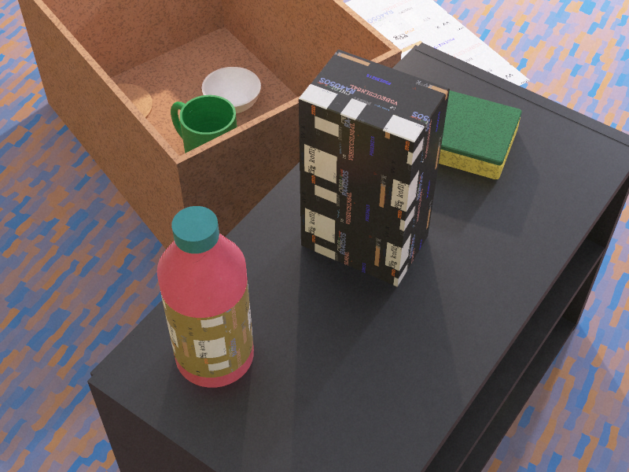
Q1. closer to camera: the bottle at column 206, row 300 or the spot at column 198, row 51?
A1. the bottle at column 206, row 300

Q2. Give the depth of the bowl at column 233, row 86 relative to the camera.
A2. 54 inches

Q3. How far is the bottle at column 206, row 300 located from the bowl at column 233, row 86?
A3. 30 inches

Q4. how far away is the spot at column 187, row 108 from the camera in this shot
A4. 48 inches

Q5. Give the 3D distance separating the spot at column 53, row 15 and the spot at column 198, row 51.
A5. 13 inches

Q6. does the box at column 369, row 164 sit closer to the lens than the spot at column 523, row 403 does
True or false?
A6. true

